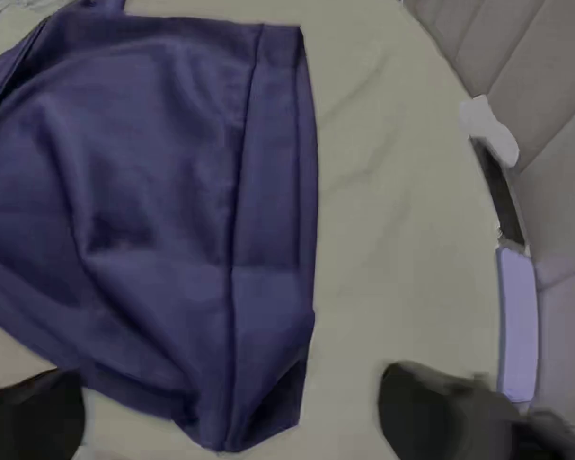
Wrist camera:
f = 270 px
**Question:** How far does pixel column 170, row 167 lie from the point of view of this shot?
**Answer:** 19.7 cm or so.

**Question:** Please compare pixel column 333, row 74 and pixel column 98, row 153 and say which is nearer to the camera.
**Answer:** Going with pixel column 98, row 153.

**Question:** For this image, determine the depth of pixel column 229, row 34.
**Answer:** It's roughly 28.1 cm from the lens.

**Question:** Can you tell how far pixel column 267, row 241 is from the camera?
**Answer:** 19.0 cm or so.

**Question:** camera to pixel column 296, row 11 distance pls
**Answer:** The camera is 38.4 cm from pixel column 296, row 11.

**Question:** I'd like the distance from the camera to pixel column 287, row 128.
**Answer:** Close to 23.9 cm.

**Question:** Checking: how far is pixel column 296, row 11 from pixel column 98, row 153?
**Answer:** Estimated: 42.5 cm.

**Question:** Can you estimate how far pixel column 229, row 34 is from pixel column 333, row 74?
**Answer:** Somewhere around 14.1 cm.

